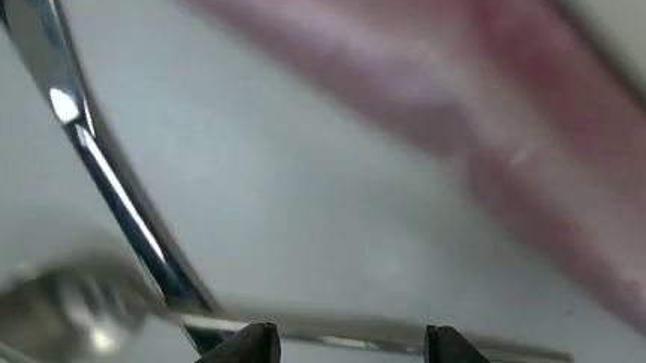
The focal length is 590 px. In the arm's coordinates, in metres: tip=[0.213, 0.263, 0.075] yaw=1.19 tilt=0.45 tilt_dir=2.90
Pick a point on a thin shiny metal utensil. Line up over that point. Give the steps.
Thin shiny metal utensil: pixel (68, 311)
Where the gripper would land: (369, 246)
Gap right in the picture ≈ -0.107 m
Gap up in the picture ≈ -0.023 m
Picture right, in the arm's axes = (cos(yaw), sin(yaw)) = (cos(1.19), sin(1.19)) = (0.372, 0.928)
Picture up, in the arm's axes = (-sin(yaw), cos(yaw)) = (-0.928, 0.372)
Move = gap right × picture right + gap up × picture up = -0.107 × (0.372, 0.928) + (-0.023) × (-0.928, 0.372) = (-0.018, -0.108) m
Goal = tip + move = (0.213, 0.263) + (-0.018, -0.108) = (0.195, 0.155) m
Length of the move = √((-0.018)² + (-0.108)²) = 0.109 m
Lined up before moving (within 0.02 m)? 0.109 ≥ 0.02, so no
